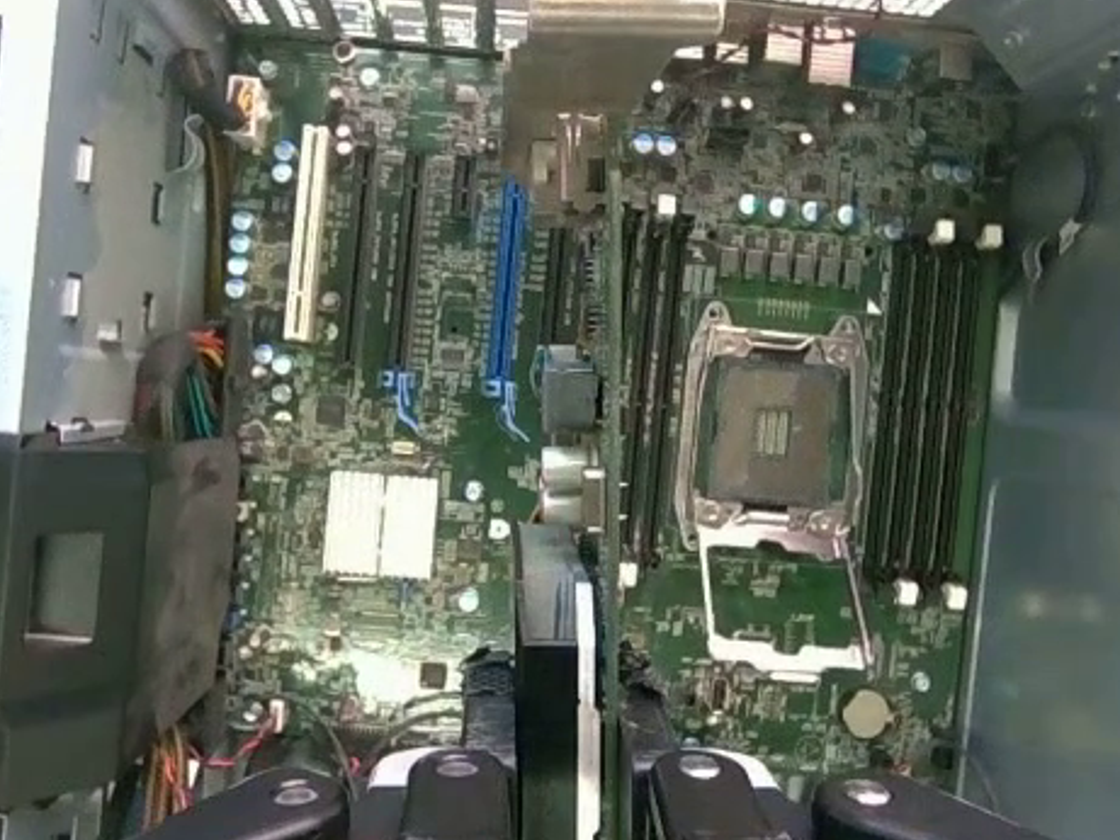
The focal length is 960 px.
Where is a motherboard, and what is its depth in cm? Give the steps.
Location: (397, 532)
Endpoints: (253, 374), (982, 427)
Apparent span = sqrt((982 - 253)^2 + (427 - 374)^2) = 731 px
Actual span ≈ 30.4 cm
Depth = focal length * actual span / apparent span = 960 * 30.4 / 731 = 39.9 cm
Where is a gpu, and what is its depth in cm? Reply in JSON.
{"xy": [560, 630], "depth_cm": 13.7}
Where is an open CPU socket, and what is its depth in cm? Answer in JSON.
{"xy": [776, 428], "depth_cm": 39.7}
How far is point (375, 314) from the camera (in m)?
0.393
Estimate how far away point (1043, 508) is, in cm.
36.0
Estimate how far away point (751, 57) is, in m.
0.380
